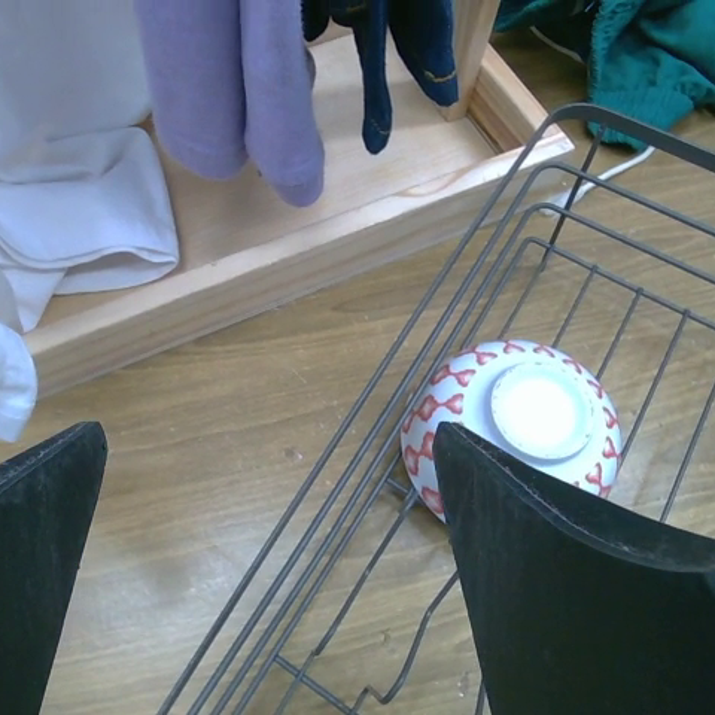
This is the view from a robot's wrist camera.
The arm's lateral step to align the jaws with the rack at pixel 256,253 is 1.5 centimetres left.
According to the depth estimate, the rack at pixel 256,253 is 35.1 centimetres from the camera.
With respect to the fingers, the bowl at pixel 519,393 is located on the right.
